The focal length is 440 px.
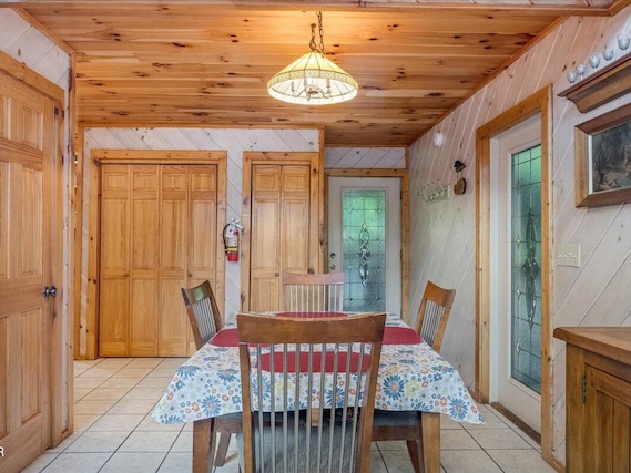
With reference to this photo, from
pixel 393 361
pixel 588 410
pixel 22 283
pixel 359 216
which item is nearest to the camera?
pixel 588 410

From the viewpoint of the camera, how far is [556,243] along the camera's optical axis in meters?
2.34

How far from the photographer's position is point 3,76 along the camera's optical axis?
80.3 inches

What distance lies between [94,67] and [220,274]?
6.74ft

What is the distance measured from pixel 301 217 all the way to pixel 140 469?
8.47 ft

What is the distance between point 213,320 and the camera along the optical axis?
7.85 ft

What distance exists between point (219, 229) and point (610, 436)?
140 inches

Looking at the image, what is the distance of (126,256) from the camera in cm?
428

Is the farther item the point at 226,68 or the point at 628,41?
the point at 226,68

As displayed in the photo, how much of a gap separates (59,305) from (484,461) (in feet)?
8.14

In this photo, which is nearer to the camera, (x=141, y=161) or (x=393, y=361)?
(x=393, y=361)

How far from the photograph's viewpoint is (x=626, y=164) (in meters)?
1.86

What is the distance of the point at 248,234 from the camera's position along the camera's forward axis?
4225 mm

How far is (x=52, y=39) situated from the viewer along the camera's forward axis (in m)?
2.46

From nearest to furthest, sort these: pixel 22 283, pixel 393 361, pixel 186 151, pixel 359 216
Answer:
pixel 393 361
pixel 22 283
pixel 186 151
pixel 359 216

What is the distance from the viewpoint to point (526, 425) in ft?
9.13

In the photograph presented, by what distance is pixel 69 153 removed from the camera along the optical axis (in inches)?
102

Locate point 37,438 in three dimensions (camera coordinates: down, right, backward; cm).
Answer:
(106, -147, -232)

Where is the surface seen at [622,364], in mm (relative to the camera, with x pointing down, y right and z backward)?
(328, 783, -1145)

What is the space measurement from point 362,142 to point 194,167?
1.90m

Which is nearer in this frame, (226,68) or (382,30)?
(382,30)

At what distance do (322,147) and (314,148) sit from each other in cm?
8

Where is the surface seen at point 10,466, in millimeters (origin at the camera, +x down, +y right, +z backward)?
(1097, -1452, -2088)
